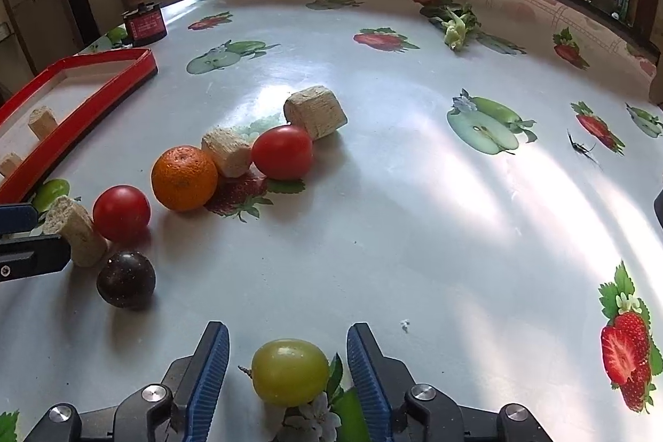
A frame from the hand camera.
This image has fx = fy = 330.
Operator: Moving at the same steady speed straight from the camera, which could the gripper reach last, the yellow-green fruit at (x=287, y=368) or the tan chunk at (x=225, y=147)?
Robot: the tan chunk
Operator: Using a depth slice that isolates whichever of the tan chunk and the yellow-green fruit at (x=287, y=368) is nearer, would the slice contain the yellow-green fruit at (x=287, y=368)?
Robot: yes
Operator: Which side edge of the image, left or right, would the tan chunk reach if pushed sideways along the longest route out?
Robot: right
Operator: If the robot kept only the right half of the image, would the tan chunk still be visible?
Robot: no
